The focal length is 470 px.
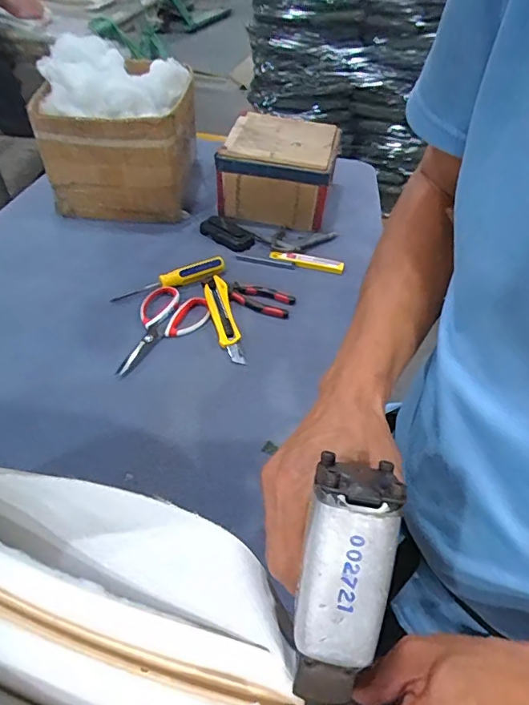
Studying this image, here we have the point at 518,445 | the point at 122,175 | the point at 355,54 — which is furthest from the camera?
the point at 355,54

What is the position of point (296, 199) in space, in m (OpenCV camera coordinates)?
(0.060, -0.290, 0.879)

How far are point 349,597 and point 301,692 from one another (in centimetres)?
7.2

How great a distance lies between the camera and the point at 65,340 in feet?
2.294

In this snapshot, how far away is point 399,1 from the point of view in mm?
1797

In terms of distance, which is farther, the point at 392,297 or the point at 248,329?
the point at 248,329

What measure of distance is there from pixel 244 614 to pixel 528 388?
0.207 meters

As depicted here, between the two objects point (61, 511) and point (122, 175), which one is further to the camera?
point (122, 175)

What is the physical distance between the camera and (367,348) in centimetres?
32.4

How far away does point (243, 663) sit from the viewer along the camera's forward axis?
260mm

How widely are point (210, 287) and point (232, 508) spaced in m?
0.378

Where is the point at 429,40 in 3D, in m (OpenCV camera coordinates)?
(0.658, -1.247, 1.861)

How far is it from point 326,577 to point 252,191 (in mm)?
782

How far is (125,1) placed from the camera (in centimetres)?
206.9

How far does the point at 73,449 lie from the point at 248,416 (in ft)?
0.722

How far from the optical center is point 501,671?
238 millimetres

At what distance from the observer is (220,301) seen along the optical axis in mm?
745

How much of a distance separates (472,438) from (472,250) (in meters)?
0.115

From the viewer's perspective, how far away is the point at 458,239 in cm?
28.7

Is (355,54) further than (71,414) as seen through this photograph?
Yes

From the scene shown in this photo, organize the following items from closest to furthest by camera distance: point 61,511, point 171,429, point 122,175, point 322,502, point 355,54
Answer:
point 322,502 → point 61,511 → point 171,429 → point 122,175 → point 355,54

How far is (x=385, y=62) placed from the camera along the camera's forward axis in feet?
6.225

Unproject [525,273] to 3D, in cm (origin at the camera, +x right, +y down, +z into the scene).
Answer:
(13.3, -4.0, 23.8)
